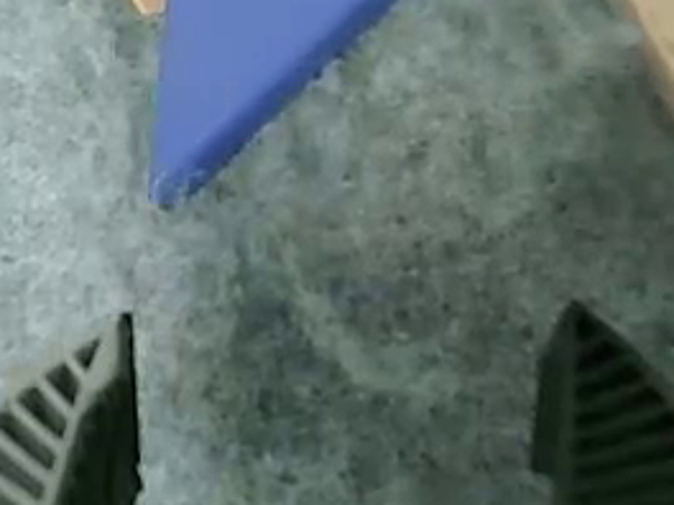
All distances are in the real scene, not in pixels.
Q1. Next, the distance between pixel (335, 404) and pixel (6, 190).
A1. approx 1.9 in

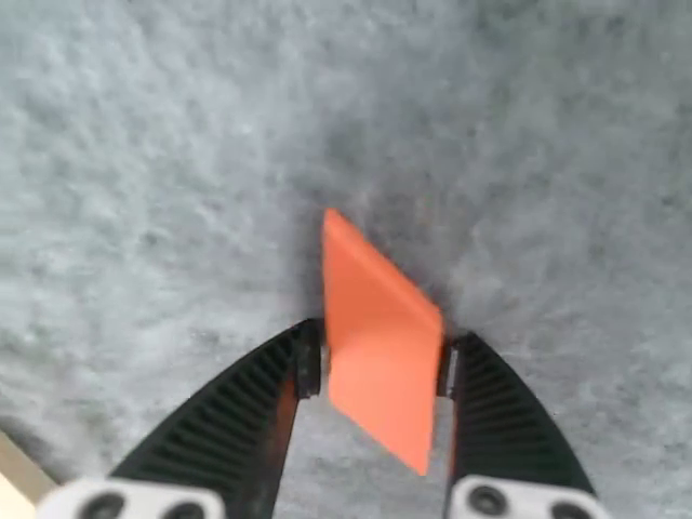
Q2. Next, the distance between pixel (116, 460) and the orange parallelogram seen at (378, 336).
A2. approx 3.9 in

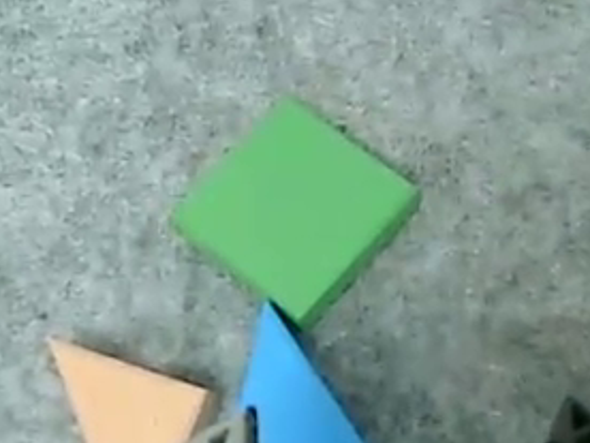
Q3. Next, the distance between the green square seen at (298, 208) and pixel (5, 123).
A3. approx 2.6 in

